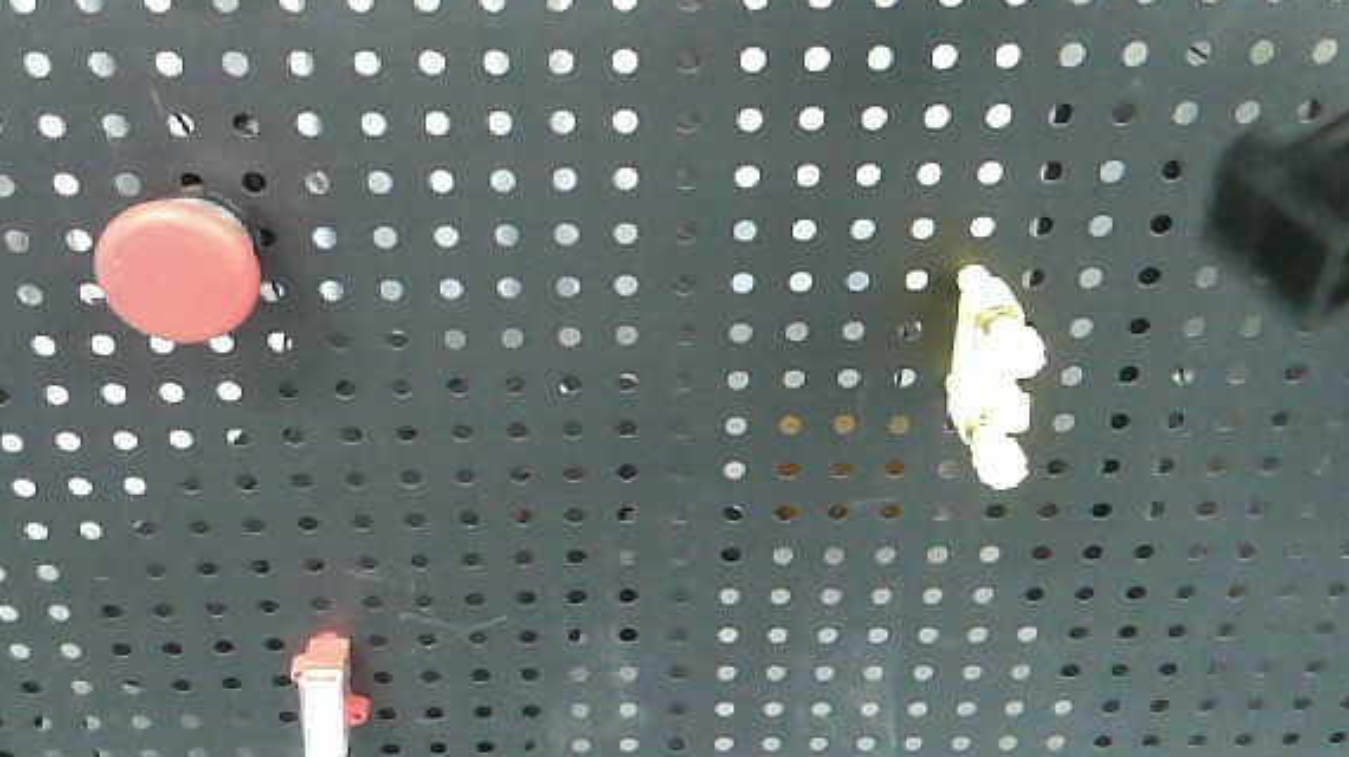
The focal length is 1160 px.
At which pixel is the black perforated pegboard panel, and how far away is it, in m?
(415, 301), 0.315 m
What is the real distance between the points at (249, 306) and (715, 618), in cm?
17.6
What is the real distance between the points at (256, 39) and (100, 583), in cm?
18.4
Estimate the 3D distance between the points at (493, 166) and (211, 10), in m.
0.077
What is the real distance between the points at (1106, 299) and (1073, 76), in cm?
6.8
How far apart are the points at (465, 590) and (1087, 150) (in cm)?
22.3
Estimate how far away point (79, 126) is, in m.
0.292
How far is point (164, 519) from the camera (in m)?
0.346
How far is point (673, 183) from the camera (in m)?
0.303
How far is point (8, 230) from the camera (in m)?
0.304
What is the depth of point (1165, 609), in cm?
36.9
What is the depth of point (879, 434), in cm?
33.9
